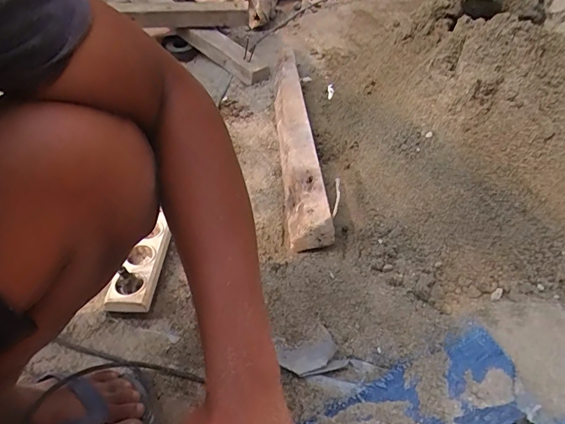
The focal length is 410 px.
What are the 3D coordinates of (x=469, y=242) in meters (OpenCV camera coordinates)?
(0.268, 0.044, 0.591)

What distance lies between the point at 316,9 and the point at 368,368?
1.19m

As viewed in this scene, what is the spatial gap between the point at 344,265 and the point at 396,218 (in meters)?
0.11

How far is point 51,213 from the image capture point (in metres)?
0.25

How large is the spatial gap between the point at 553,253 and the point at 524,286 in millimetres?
61

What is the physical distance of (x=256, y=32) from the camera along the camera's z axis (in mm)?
1261

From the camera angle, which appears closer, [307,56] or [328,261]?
[328,261]

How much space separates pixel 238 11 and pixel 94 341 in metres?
0.92

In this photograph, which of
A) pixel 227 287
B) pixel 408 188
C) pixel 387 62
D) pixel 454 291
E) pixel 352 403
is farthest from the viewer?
pixel 387 62

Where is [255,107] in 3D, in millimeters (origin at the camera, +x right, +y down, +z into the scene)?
(-63, -245, 968)

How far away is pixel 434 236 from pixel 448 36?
0.34 metres

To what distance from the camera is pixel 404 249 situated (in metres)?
0.62

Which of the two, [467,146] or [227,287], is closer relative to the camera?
[227,287]

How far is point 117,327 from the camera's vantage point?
57.4cm

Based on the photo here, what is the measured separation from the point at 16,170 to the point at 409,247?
51.9cm

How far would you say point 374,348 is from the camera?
0.54m

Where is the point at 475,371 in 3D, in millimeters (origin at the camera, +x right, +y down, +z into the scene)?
(228, 187, 485)

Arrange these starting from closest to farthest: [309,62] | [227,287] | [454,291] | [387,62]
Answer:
[227,287] → [454,291] → [387,62] → [309,62]

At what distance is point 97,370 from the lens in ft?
1.67

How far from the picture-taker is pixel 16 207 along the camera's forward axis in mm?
239

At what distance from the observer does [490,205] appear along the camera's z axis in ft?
1.92

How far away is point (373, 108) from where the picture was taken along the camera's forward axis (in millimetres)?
731

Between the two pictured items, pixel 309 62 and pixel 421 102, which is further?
pixel 309 62
